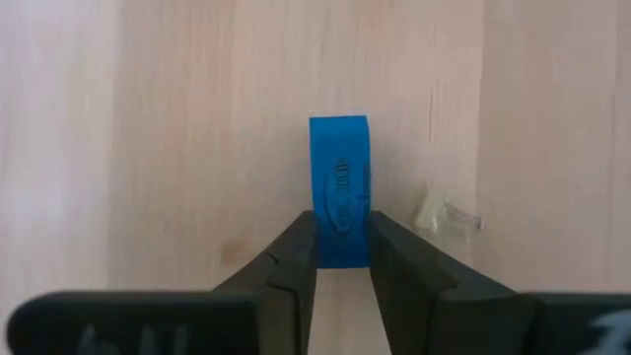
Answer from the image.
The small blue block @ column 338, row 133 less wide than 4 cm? Yes
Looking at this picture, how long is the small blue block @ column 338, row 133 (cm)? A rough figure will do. It's 5 cm long.
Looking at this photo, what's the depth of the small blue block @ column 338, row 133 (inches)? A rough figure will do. Estimated at 4 in.
